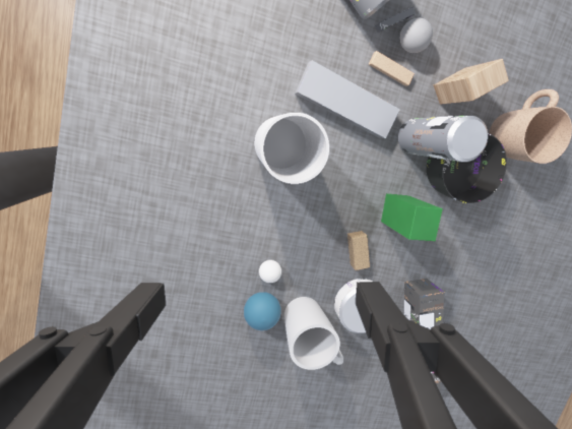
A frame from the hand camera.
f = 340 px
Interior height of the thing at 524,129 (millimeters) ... 70 millimetres
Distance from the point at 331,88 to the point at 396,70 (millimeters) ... 104 millimetres
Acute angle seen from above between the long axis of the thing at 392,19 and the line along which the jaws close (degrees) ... 25°
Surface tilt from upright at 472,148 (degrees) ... 89°
